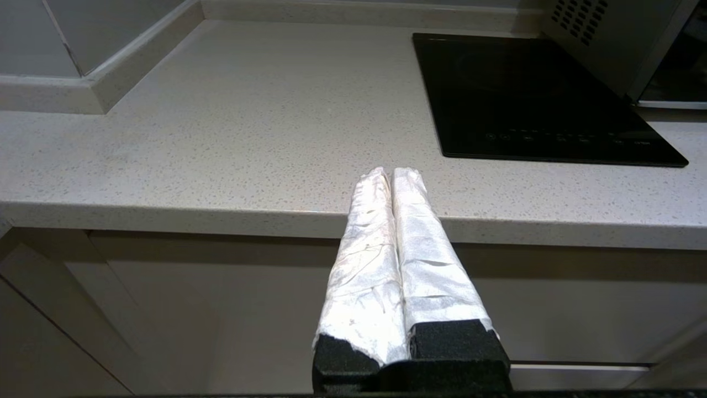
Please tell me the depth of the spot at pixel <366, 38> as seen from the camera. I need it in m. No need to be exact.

0.73

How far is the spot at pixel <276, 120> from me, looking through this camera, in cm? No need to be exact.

49

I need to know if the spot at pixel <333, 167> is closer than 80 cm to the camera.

Yes.

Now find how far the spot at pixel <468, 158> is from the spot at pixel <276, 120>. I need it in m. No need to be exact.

0.26

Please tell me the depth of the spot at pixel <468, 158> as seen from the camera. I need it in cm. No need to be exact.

44

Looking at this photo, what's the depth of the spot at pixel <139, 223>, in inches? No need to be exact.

15

